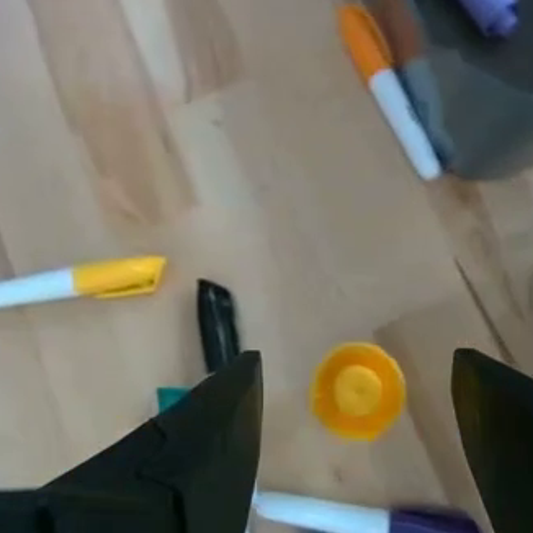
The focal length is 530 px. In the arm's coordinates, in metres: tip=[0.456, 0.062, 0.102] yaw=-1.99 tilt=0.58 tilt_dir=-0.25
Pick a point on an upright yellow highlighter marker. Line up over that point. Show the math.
Upright yellow highlighter marker: at (357, 391)
Spot straight below the gripper: (369, 380)
Offset right in the picture: about -0.002 m
Offset up in the picture: about -0.002 m
Picture right, in the arm's axes = (cos(yaw), sin(yaw)) = (cos(-1.99), sin(-1.99)) = (-0.407, -0.913)
Picture up, in the arm's axes = (-sin(yaw), cos(yaw)) = (0.913, -0.407)
Move = offset right * picture right + offset up * picture up = -0.002 * (-0.407, -0.913) + (-0.002) * (0.913, -0.407) = (-0.001, 0.003) m
New position = tip + move = (0.456, 0.062) + (-0.001, 0.003) = (0.455, 0.065) m
Distance to move = sqrt((-0.001)^2 + 0.003^2) = 0.003 m
Lined up before moving (within 0.02 m)? 0.003 < 0.02, so yes
